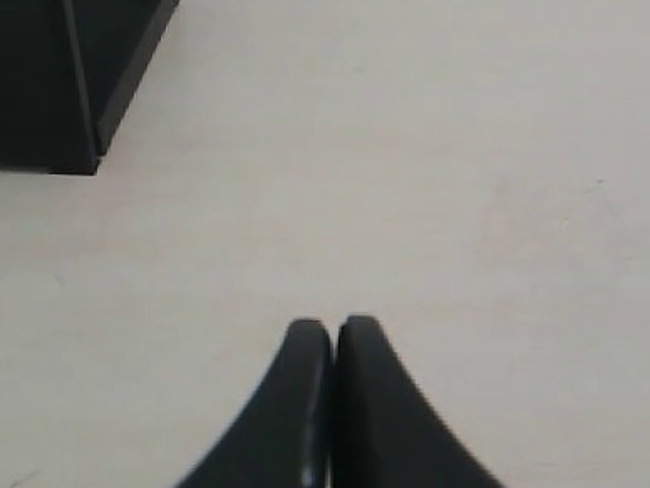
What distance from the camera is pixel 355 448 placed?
89 millimetres

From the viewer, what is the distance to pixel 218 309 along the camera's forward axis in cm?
36.9

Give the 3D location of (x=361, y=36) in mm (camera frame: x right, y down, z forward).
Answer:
(25, -145, 564)

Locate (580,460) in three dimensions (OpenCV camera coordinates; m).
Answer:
(0.095, 0.079, 0.316)

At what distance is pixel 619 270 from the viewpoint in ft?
1.28

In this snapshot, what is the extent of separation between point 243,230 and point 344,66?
17.3 cm

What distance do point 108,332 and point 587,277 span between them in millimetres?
217

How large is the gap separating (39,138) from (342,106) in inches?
6.84

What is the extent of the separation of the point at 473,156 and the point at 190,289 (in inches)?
7.02

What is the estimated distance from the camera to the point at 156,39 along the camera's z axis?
0.55m

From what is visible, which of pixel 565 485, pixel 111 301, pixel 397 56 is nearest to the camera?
pixel 565 485

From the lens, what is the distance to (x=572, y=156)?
459 millimetres

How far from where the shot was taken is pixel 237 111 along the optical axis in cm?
48.9

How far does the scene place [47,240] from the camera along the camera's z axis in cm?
40.1

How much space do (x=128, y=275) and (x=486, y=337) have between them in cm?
16.3

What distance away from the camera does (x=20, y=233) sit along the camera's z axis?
404 mm

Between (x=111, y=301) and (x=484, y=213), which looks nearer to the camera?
(x=111, y=301)

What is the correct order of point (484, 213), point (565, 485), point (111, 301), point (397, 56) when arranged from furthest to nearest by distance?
point (397, 56) > point (484, 213) > point (111, 301) > point (565, 485)

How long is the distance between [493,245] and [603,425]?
105 millimetres

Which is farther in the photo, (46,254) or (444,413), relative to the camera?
(46,254)

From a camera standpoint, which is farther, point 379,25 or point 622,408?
point 379,25

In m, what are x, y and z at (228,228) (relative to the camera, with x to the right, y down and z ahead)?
(-0.047, -0.008, 0.409)

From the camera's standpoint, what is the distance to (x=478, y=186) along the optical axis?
1.434 ft
